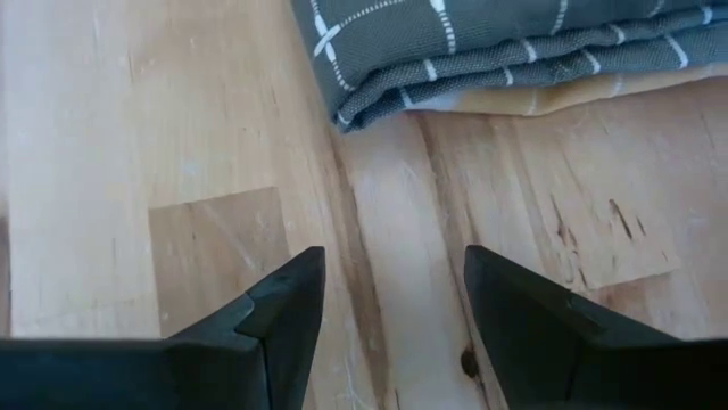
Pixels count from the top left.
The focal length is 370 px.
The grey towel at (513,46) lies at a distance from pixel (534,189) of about two inches.
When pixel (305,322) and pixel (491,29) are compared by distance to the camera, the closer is pixel (305,322).
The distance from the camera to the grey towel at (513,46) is four inches.
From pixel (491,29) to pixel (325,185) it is three inches.
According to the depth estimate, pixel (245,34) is five inches from the camera.
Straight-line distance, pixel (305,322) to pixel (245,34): four inches.
